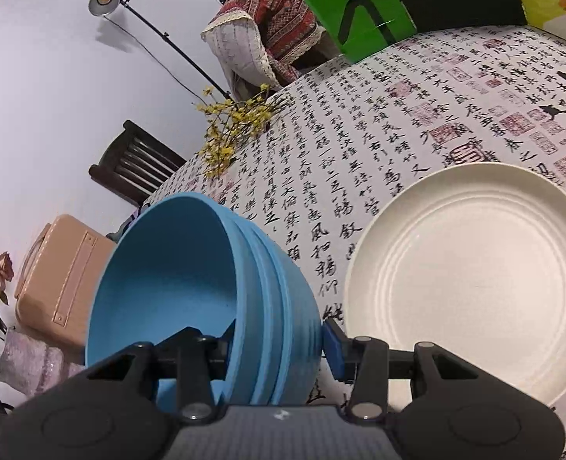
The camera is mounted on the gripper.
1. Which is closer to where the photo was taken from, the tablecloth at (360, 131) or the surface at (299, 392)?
the surface at (299, 392)
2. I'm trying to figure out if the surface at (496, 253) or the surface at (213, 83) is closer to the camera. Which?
the surface at (496, 253)
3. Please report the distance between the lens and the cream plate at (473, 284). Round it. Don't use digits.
eight inches
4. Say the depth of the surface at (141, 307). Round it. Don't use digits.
seven inches
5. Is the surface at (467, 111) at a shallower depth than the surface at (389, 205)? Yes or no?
no
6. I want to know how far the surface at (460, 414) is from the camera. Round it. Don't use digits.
two inches
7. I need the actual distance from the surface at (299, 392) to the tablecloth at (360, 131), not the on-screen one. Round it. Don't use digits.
fifteen inches
